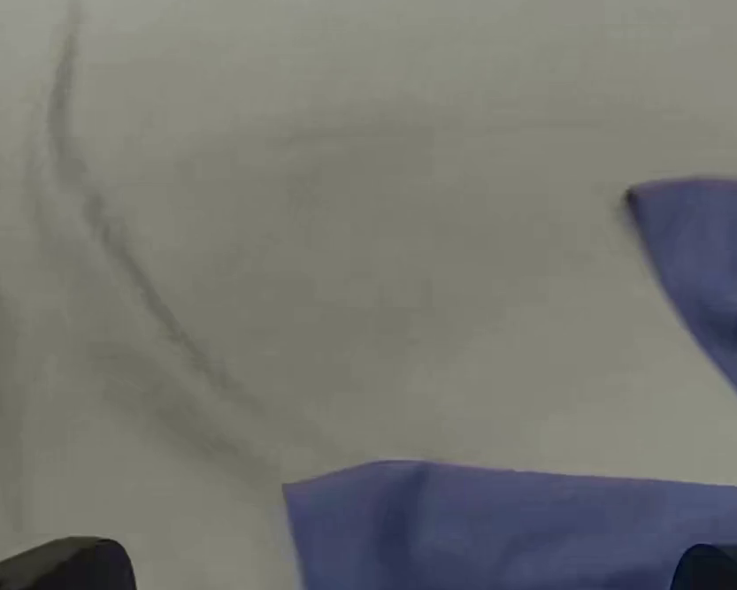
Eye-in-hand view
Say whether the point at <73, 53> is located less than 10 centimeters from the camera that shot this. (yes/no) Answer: no
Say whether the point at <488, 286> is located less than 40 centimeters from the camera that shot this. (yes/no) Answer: yes
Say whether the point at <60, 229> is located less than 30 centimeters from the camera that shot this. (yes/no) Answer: yes
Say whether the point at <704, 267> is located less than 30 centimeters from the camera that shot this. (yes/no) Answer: yes
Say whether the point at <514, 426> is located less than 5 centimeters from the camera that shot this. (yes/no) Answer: no
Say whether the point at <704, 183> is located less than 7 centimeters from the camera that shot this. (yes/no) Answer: no
